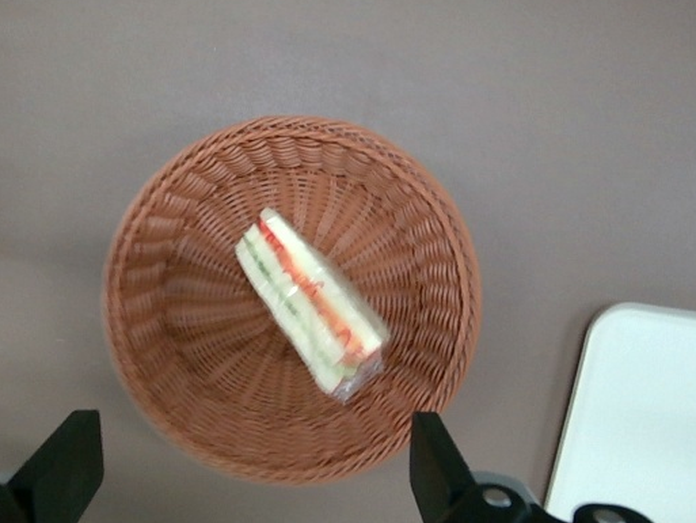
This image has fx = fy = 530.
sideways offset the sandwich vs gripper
right: 2.0 centimeters
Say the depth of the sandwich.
approximately 36.3 centimeters
